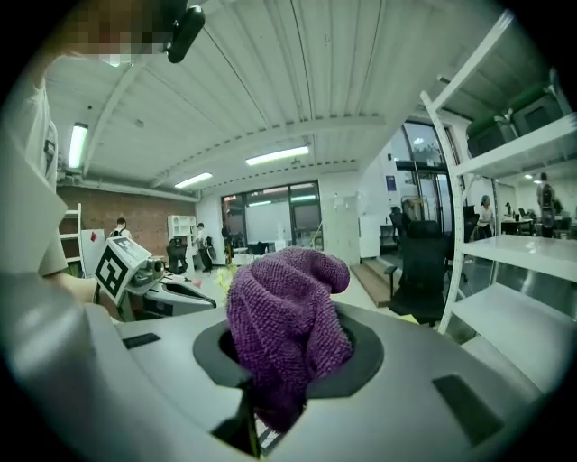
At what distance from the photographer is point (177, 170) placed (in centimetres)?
257.9

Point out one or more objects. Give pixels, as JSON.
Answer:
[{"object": "cloth", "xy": [284, 329]}]

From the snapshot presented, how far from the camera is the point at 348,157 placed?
3232 millimetres

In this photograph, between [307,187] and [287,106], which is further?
[307,187]

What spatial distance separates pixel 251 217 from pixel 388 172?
4.608m

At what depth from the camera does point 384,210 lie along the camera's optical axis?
3403mm

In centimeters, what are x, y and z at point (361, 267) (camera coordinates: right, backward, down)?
(177.1, -304.6, 89.3)

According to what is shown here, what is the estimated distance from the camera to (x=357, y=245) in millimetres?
3262

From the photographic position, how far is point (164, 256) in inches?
117.60

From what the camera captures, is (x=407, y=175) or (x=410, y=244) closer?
(x=410, y=244)

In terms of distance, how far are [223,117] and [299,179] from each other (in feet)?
9.009

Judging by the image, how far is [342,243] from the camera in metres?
3.344

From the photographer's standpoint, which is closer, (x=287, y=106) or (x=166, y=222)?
(x=287, y=106)

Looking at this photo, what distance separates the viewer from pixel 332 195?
12.310 ft

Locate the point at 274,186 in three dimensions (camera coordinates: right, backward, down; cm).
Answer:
(-45.2, -428.3, -144.7)

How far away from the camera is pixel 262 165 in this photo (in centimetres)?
350.2

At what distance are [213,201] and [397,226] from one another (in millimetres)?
5787

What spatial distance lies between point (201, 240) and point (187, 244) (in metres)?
0.493
